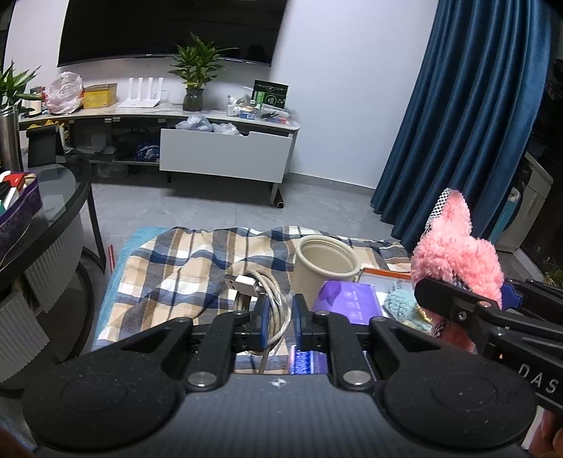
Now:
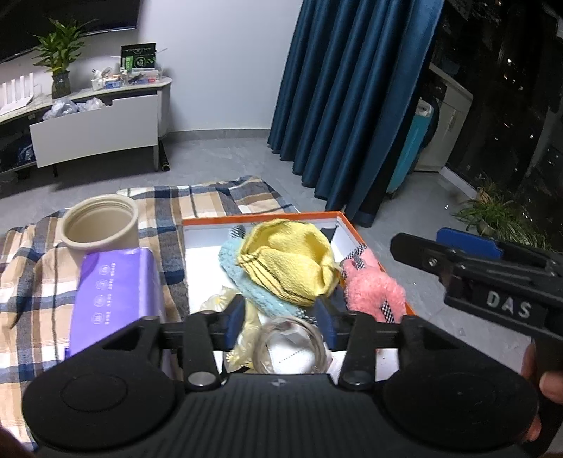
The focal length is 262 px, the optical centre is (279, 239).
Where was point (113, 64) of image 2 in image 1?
[243, 94]
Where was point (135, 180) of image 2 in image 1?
[250, 209]
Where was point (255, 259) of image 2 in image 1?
hidden
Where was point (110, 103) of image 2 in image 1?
[245, 133]
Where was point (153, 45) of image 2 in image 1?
[285, 87]
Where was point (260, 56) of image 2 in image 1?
[376, 119]
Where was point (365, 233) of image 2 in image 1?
hidden
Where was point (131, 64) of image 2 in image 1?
[262, 100]
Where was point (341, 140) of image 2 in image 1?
hidden
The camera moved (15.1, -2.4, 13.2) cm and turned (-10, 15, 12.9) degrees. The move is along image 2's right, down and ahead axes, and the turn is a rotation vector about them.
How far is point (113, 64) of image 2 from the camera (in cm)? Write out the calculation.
Match in image 1: (243, 94)
Lens distortion: too large to triangulate
Estimated depth ≈ 96.4 cm
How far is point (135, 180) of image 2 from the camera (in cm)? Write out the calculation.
Match in image 1: (250, 209)
Lens distortion: too large to triangulate
Estimated depth ≈ 113.8 cm
